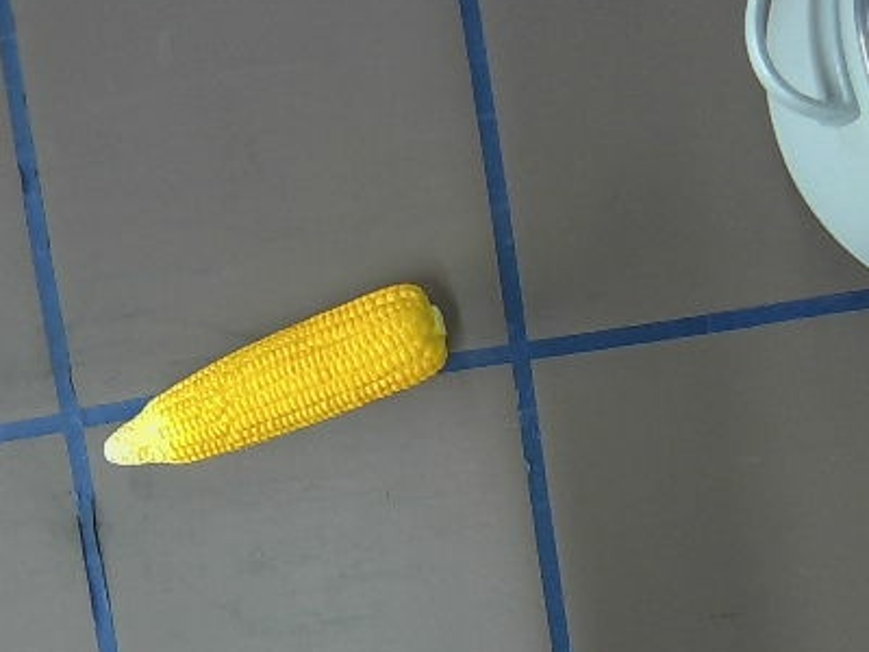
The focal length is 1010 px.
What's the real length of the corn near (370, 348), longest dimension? ~18.5 cm.
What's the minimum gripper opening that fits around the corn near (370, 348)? ~4.6 cm.
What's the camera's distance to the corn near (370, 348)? ~48.0 cm.
